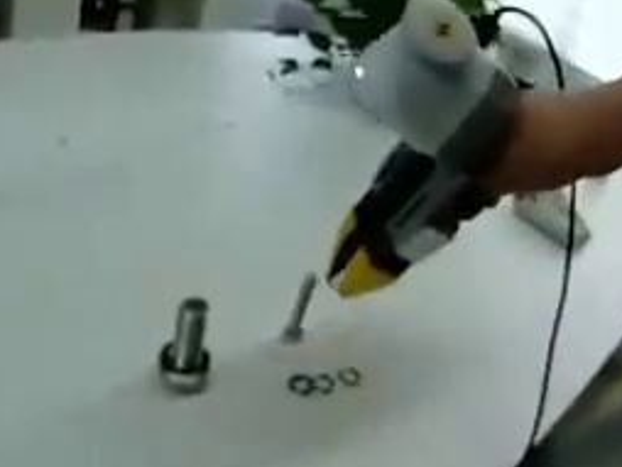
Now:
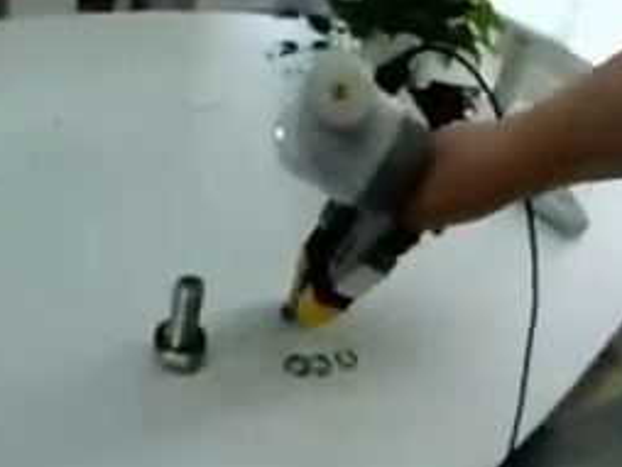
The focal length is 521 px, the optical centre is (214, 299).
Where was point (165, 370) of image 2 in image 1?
[170, 390]
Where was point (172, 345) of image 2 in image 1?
[177, 366]
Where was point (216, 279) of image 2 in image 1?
[220, 302]
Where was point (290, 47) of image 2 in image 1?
[290, 65]
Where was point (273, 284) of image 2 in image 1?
[274, 307]
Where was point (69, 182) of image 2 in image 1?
[74, 202]
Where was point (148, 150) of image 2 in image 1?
[152, 170]
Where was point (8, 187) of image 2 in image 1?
[14, 207]
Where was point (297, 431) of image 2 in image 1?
[301, 448]
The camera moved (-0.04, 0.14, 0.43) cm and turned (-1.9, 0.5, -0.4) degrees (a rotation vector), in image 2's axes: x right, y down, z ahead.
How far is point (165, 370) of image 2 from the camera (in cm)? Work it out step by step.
Match in image 1: (170, 390)
Lens distortion: small
Without the rotation = (170, 390) rotated by (1.9, -0.5, 0.4) degrees = (165, 372)
Parallax in y = 372 − 370 = 2 px, too small to triangulate
Depth by eye ≈ 34.8 cm
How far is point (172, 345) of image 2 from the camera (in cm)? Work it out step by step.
Match in image 1: (177, 366)
Lens distortion: small
Without the rotation = (177, 366) rotated by (1.9, -0.5, 0.4) degrees = (172, 348)
Parallax in y = 348 − 345 = 3 px, too small to triangulate
Depth by eye ≈ 34.2 cm
